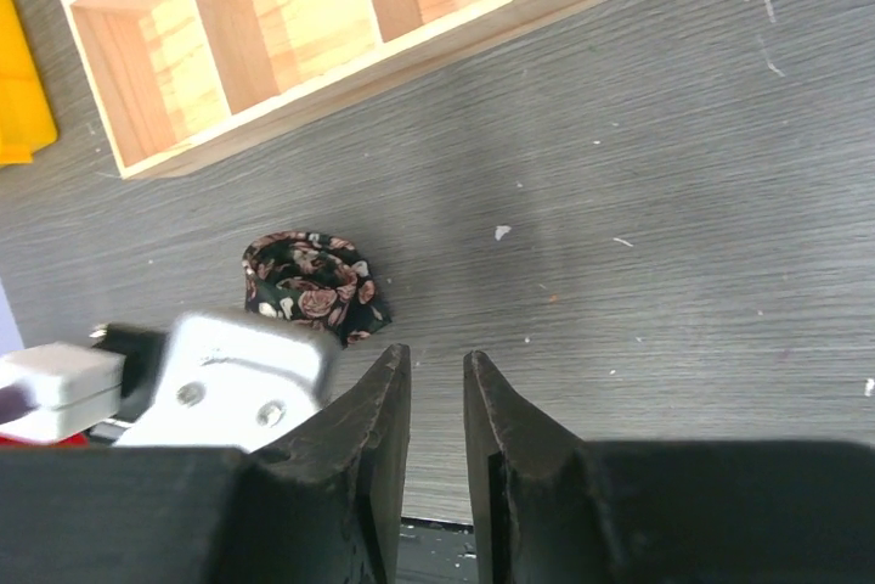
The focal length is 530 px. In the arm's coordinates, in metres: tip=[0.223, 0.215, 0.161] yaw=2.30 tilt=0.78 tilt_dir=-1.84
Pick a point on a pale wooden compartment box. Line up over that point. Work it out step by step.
Pale wooden compartment box: pixel (218, 72)
Where the gripper would land: (573, 272)
Gap right in the image ≈ -0.191 m
Gap up in the image ≈ 0.106 m
Image right, in the arm's axes = (cos(yaw), sin(yaw)) = (cos(2.30), sin(2.30)) = (-0.666, 0.746)
Image up, in the arm's axes = (-sin(yaw), cos(yaw)) = (-0.746, -0.666)
Move = gap right · image right + gap up · image up = -0.191 · (-0.666, 0.746) + 0.106 · (-0.746, -0.666) = (0.048, -0.213) m
New position = tip + move = (0.223, 0.215) + (0.048, -0.213) = (0.271, 0.002) m
Length of the move = √(0.048² + (-0.213)²) = 0.218 m
Already lined up (within 0.02 m)? 0.218 ≥ 0.02, so no
